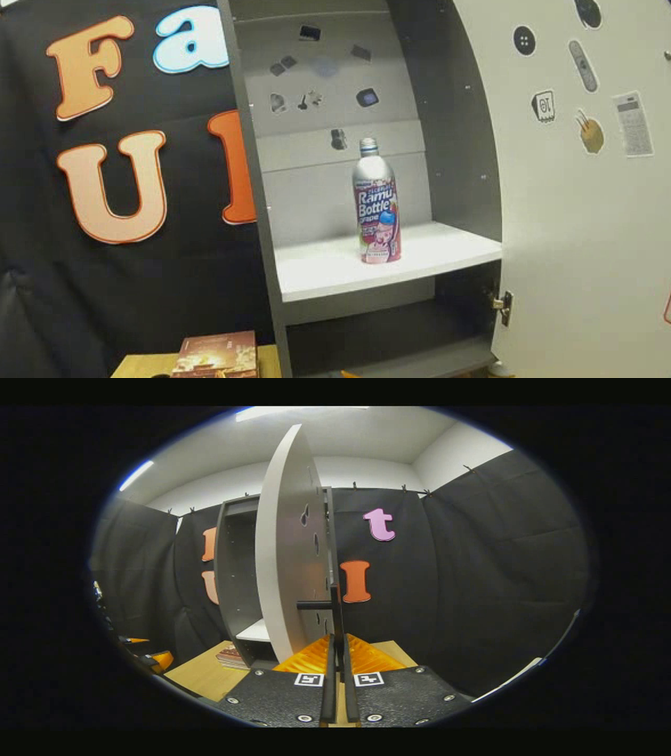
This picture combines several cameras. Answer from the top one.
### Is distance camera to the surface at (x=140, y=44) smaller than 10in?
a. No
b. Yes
a. No

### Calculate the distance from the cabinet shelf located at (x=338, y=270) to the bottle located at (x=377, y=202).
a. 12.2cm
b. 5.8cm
a. 12.2cm

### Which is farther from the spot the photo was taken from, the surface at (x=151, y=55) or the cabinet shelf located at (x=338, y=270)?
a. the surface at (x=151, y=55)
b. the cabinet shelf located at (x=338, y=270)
a. the surface at (x=151, y=55)

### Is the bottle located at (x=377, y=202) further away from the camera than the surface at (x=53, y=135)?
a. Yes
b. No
b. No

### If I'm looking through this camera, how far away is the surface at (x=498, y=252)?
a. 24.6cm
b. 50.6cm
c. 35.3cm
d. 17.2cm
b. 50.6cm

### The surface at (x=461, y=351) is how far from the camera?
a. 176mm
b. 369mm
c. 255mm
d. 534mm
d. 534mm

